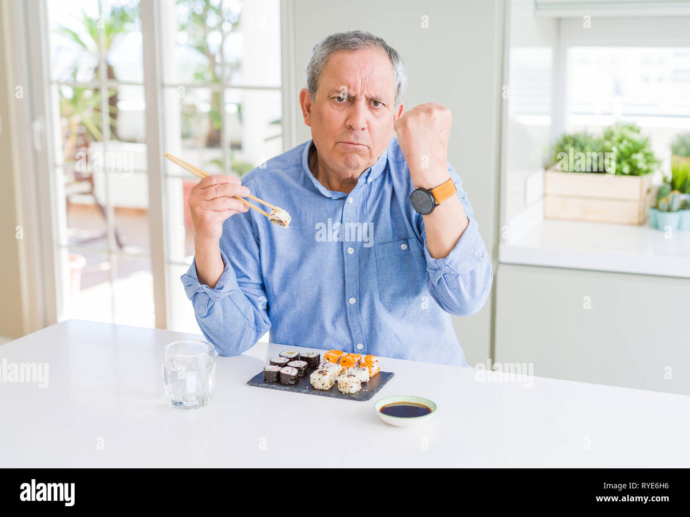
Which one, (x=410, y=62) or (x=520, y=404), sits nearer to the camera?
(x=520, y=404)

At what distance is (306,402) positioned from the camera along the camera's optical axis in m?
1.27

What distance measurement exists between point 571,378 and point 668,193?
0.81 m

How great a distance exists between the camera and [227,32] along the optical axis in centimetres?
313

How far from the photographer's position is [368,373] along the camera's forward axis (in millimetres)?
1349

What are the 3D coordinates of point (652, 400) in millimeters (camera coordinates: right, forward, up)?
(551, 1274, -254)

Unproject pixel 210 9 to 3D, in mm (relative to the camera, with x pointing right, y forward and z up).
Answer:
(-599, 3154, 1105)

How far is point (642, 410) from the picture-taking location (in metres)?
1.23

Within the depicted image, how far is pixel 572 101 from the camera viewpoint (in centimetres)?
305

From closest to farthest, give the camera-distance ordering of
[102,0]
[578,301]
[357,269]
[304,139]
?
1. [357,269]
2. [578,301]
3. [304,139]
4. [102,0]

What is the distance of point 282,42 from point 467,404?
1.97 metres

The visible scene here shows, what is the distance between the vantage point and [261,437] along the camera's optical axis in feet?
3.73

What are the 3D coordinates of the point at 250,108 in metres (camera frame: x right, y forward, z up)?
(-0.42, 3.16, 0.67)

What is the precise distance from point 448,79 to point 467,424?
1655mm

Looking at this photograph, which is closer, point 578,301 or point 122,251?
point 578,301

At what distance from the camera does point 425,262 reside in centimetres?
163

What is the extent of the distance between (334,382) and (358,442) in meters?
0.23

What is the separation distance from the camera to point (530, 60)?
2.66m

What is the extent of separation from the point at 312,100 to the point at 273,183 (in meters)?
0.23

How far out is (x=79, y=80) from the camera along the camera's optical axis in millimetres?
3528

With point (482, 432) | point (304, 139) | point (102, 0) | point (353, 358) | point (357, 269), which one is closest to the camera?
point (482, 432)

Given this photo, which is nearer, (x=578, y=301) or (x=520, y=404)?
(x=520, y=404)
